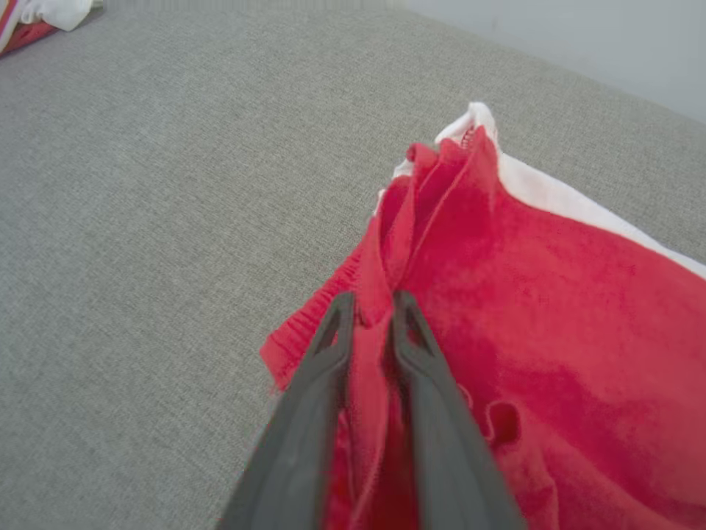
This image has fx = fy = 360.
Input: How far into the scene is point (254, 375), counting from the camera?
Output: 14.4 centimetres
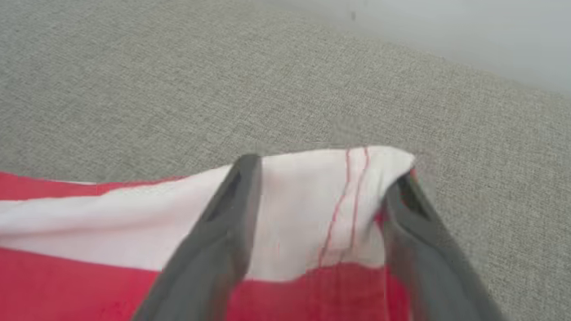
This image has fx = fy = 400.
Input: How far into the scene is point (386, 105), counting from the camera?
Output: 20.8 centimetres
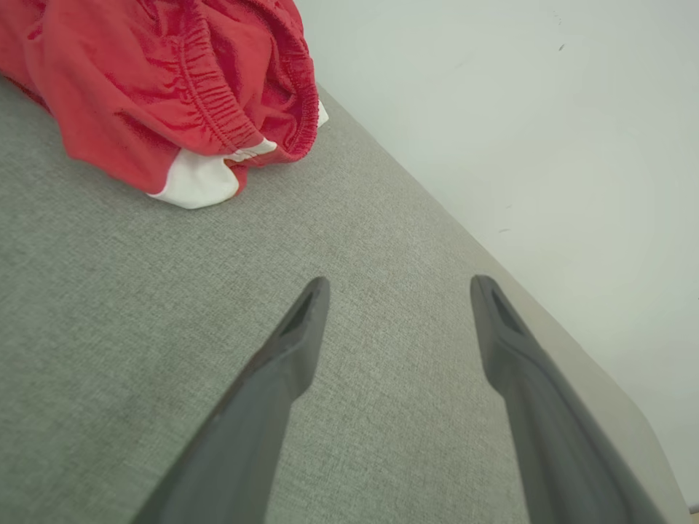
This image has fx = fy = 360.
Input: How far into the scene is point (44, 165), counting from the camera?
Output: 16.8 centimetres
